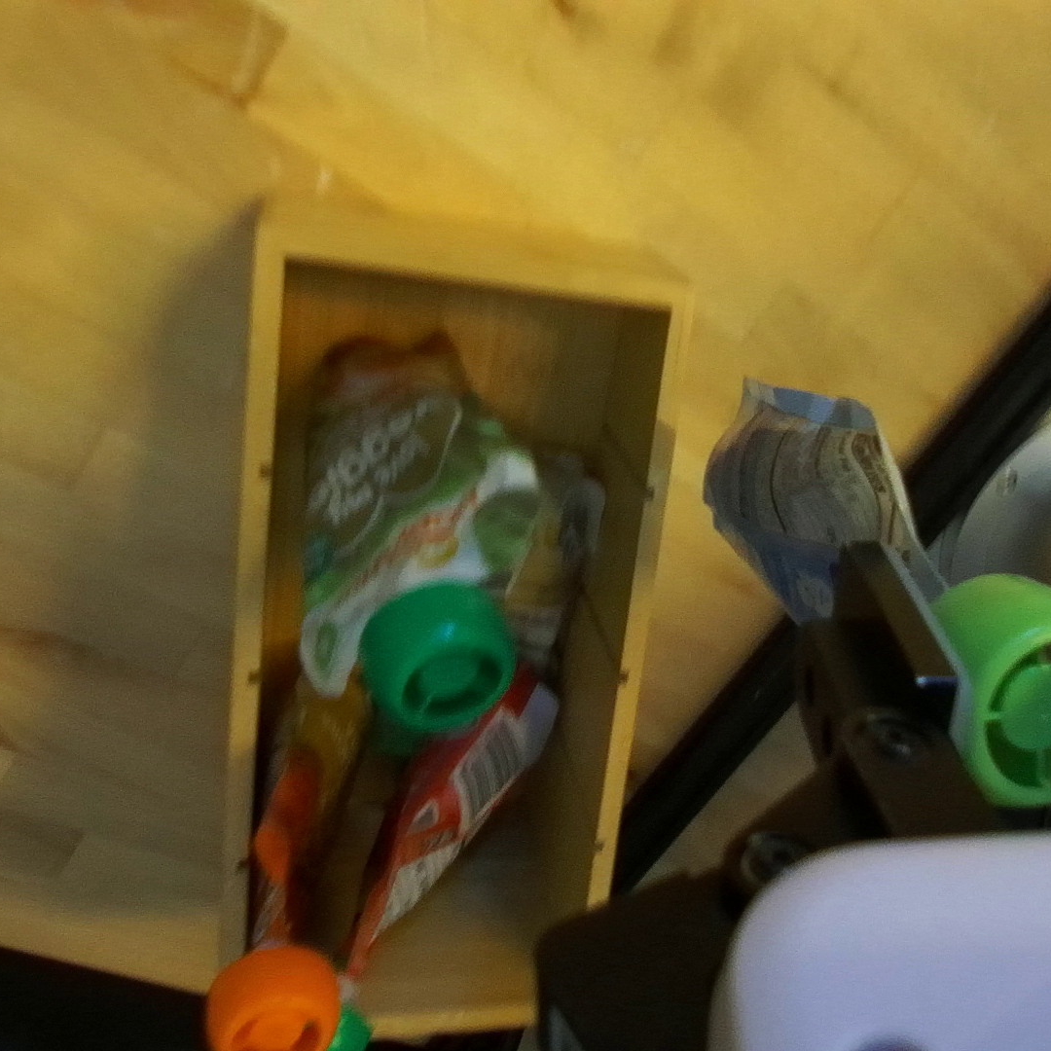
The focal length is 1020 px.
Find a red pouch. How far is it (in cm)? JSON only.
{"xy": [457, 798], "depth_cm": 33.8}
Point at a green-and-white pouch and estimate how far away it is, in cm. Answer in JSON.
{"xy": [424, 507], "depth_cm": 25.4}
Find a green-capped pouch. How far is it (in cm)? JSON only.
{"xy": [807, 486], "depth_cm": 21.0}
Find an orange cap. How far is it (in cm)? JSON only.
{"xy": [274, 1004], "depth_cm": 25.2}
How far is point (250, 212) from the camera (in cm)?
32.1
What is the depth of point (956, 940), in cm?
7.3
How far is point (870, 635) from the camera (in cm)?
13.9
